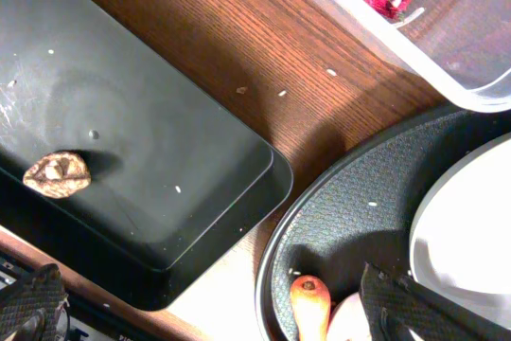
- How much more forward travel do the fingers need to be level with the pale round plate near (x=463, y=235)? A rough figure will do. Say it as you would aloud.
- Thirteen centimetres
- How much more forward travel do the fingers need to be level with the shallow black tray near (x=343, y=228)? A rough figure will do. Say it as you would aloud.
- Fourteen centimetres
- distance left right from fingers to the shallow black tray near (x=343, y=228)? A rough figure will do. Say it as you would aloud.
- Right: eleven centimetres
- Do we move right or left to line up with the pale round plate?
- Right
